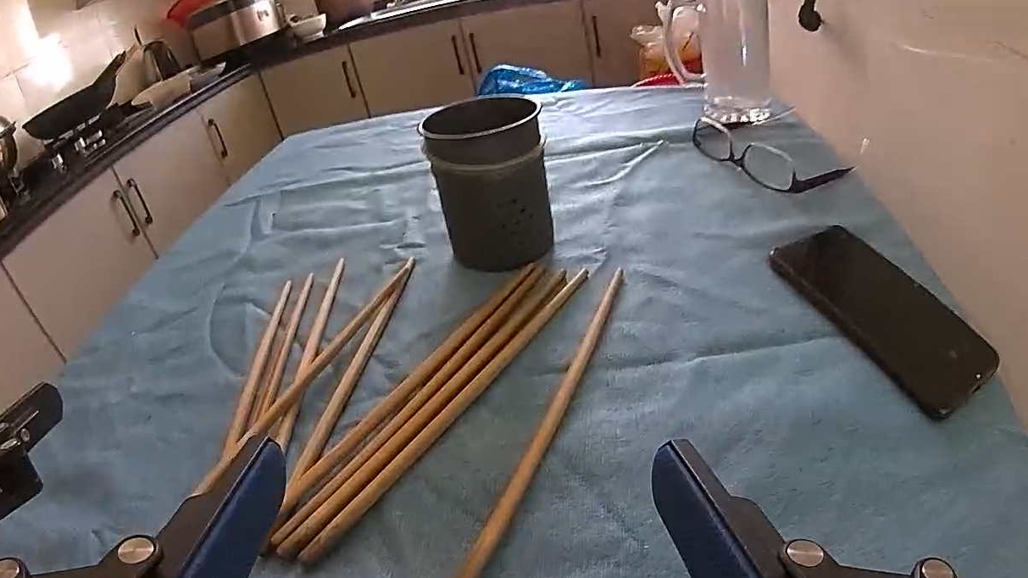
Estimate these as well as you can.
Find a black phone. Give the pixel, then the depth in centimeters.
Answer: (885, 321), 22.7 cm
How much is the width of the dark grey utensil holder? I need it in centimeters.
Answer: Around 7.2 cm
